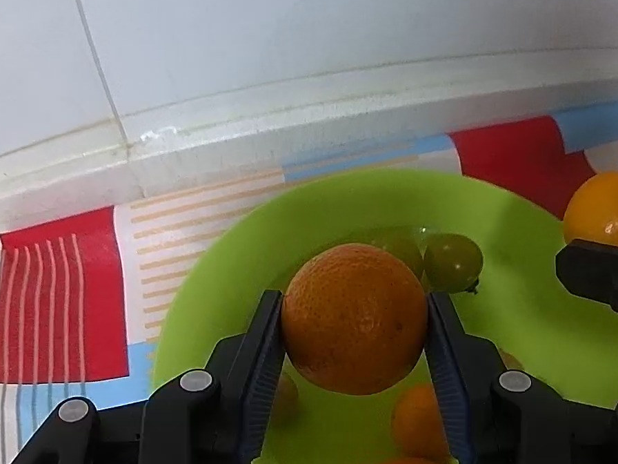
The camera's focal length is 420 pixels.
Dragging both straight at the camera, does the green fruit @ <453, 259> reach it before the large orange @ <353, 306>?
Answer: no
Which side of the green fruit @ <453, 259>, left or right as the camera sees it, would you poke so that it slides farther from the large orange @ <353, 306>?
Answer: left
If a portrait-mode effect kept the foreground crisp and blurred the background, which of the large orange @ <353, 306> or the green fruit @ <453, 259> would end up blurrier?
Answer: the green fruit
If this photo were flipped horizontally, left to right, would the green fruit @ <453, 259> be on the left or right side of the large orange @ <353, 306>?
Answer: left
